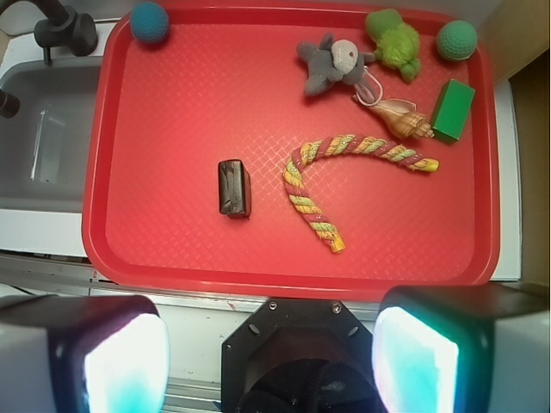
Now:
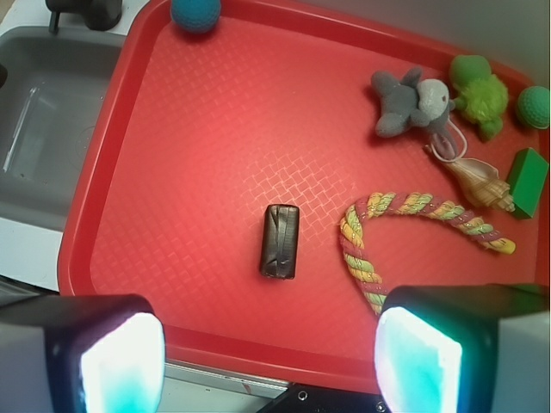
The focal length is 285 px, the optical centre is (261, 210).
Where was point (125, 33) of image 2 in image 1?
[102, 53]
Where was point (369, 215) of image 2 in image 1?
[304, 161]
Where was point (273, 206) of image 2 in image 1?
[222, 163]
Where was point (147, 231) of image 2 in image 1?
[142, 200]
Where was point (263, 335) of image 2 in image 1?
[239, 265]
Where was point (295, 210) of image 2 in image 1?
[239, 162]
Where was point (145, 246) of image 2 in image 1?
[143, 212]
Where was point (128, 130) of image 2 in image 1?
[117, 128]
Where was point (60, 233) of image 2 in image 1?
[80, 214]
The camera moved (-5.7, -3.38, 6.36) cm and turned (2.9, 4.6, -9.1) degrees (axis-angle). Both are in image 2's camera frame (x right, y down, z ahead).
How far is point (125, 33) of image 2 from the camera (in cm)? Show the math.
Match in image 1: (102, 53)
Lens distortion: too large to triangulate
Estimated depth: about 25.6 cm
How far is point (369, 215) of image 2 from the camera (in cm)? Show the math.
Match in image 1: (304, 161)
Lens distortion: small
Without the rotation = (304, 161) rotated by (-2.9, -4.6, 9.1) degrees = (287, 182)
Shift in x = 287 - 369 = -82 px
Pixels from centre = 287 - 261 = 26 px
Depth = (focal length * move right - pixels from centre * move ahead) / shift = (285 * (-5.7) - 26 * 6.36) / (-82) = (-1624.5 - 165.36) / (-82) = -1789.86 / (-82) = 21.8 cm
